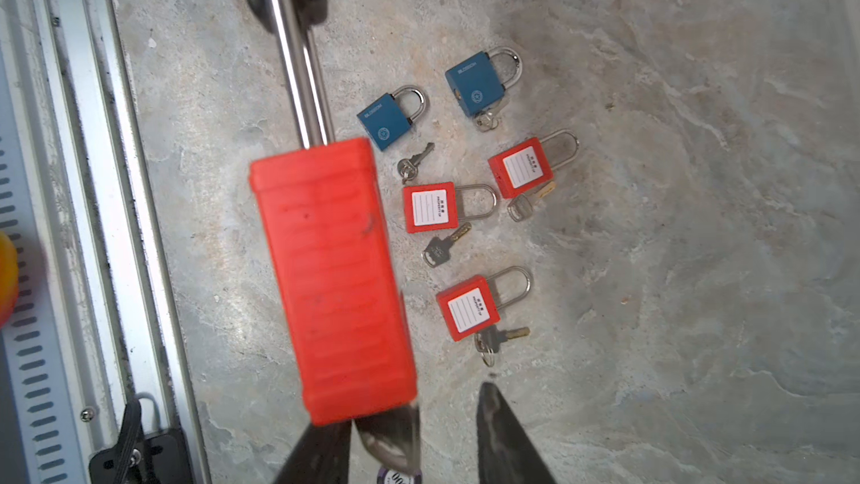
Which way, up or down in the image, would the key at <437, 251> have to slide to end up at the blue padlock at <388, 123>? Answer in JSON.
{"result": "up"}
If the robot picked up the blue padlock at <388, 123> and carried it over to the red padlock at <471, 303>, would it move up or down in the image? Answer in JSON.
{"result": "down"}
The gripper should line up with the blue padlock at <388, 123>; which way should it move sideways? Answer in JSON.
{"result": "left"}
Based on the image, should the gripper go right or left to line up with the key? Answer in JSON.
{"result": "right"}
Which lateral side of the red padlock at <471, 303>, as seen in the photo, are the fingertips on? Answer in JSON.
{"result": "left"}
